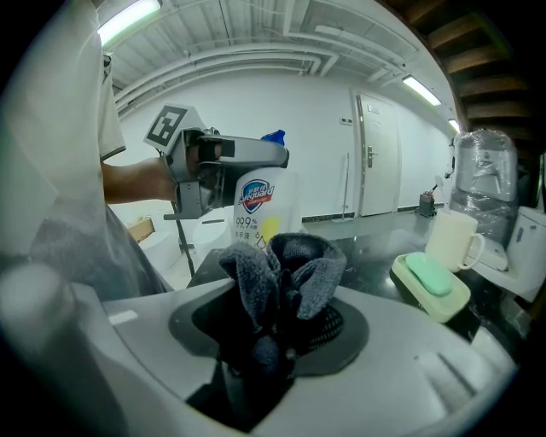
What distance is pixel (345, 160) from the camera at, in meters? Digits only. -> 1.67
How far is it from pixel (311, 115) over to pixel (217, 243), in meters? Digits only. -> 2.03
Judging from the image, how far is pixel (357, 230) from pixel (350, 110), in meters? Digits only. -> 1.80
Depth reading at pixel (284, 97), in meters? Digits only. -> 1.39
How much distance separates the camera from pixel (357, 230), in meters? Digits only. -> 1.61
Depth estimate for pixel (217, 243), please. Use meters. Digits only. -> 1.29
